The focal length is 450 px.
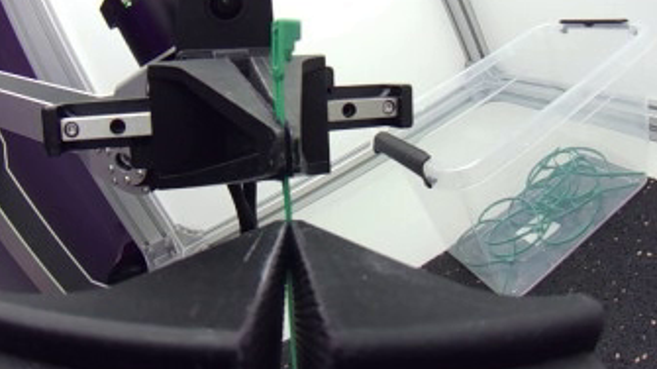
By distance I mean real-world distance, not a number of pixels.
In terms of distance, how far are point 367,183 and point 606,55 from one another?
48.6 cm

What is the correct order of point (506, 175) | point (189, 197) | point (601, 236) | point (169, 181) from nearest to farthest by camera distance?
point (169, 181), point (506, 175), point (601, 236), point (189, 197)

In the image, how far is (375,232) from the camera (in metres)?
0.655

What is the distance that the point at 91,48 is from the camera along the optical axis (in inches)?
27.51

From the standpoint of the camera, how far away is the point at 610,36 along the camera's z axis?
1.299 feet

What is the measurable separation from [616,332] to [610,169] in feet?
0.553

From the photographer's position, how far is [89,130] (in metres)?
0.163

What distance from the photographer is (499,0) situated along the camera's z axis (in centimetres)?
72.6

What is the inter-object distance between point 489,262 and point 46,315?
396 millimetres

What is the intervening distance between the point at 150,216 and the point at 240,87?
2.334 ft

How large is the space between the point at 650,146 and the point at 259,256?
1.990ft

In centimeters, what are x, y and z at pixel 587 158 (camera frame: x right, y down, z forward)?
(24.6, -1.6, 37.3)

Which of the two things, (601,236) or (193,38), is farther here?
(601,236)

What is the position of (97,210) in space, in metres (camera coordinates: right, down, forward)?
(-1.237, 0.179, 2.181)

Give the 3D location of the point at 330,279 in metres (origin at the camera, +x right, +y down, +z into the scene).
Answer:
(0.000, 0.014, 0.066)

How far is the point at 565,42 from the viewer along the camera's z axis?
0.471 m

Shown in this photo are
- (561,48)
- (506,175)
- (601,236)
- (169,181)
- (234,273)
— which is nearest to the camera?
(234,273)

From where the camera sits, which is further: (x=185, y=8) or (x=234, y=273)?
(x=185, y=8)

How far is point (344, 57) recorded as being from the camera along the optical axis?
2.695 feet

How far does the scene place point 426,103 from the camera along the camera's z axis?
0.479 m

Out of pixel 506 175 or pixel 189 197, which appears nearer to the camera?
pixel 506 175

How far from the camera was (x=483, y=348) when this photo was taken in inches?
1.61

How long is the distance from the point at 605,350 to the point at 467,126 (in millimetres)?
296
